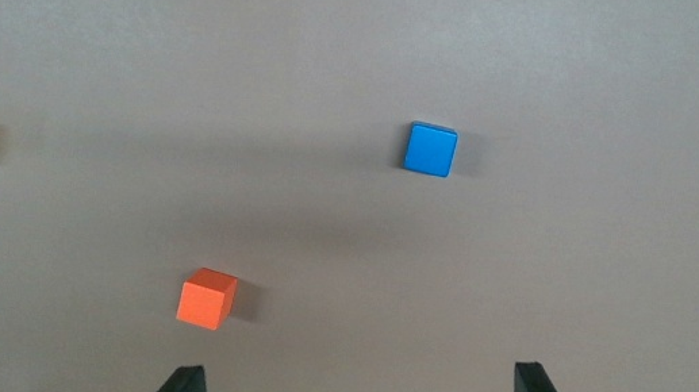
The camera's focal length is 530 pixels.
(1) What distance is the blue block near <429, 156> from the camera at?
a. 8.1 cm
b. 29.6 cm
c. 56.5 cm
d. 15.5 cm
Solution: c.
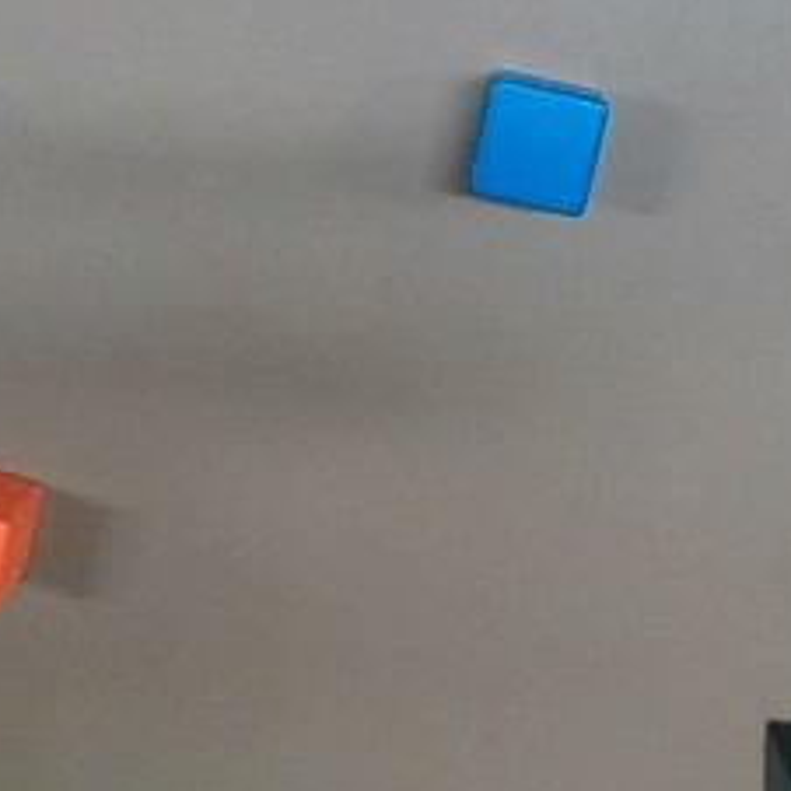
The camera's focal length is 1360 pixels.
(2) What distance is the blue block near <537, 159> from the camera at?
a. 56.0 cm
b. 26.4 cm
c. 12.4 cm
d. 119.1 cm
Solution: a.
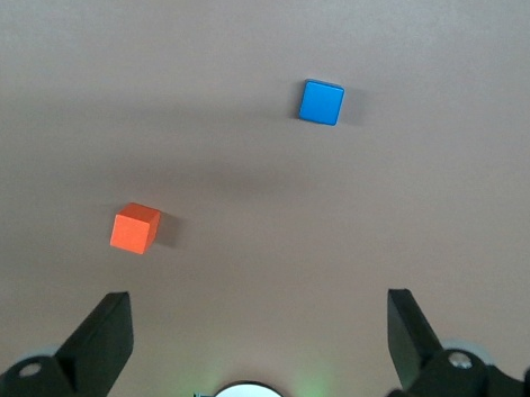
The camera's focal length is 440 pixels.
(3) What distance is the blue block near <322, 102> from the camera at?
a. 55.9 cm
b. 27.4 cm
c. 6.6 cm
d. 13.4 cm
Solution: a.
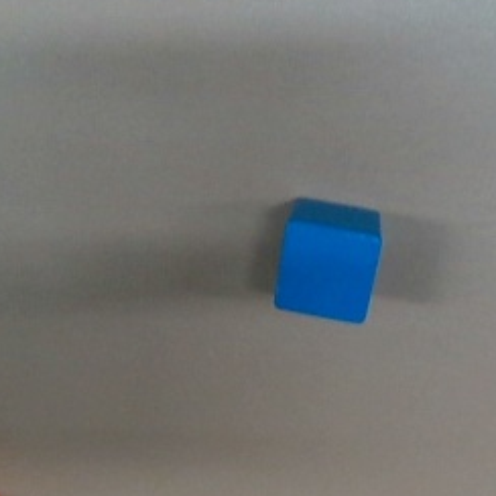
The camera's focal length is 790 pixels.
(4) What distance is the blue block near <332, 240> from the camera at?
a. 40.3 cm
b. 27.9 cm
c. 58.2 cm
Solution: a.
